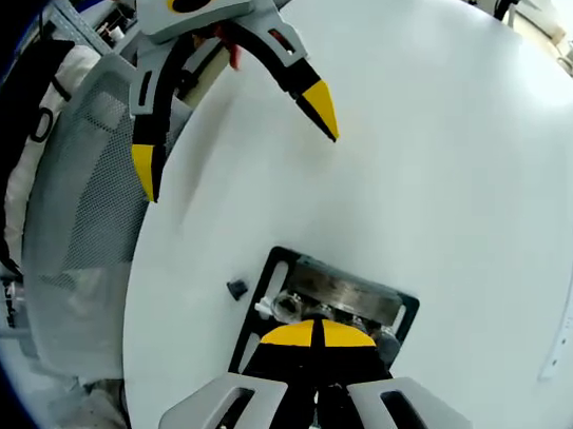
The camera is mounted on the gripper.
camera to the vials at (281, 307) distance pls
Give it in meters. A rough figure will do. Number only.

0.14

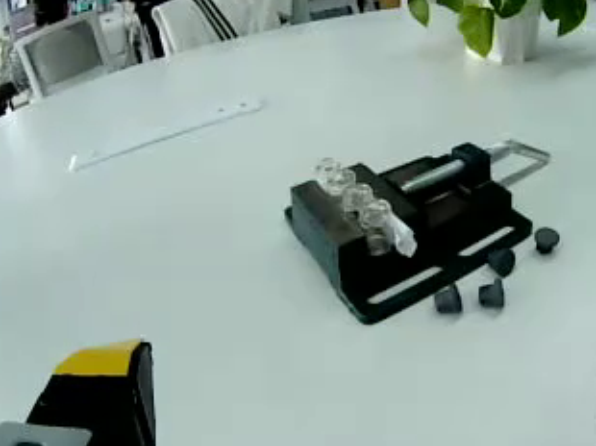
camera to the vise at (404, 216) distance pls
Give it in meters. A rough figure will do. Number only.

0.25

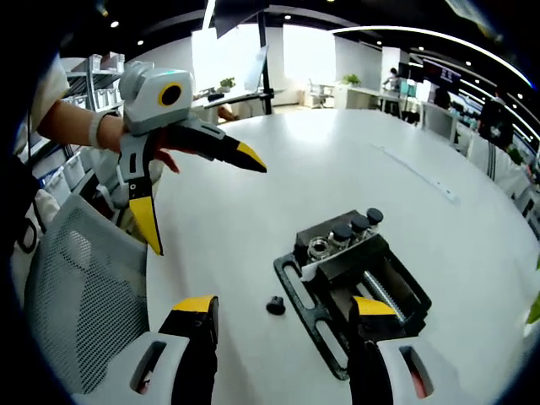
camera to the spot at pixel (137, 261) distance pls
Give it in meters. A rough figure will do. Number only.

0.20

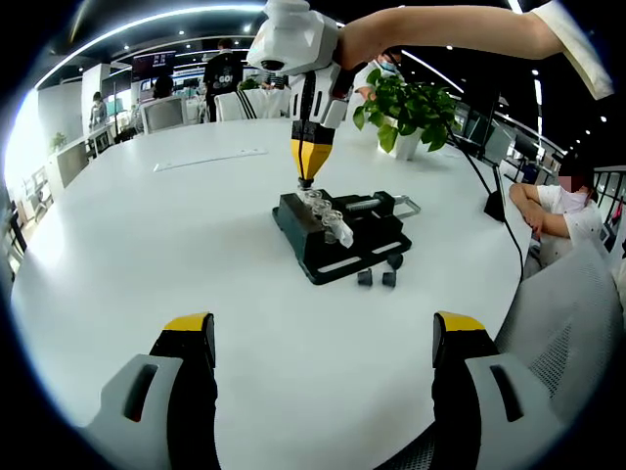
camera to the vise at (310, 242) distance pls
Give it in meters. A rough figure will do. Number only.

0.21

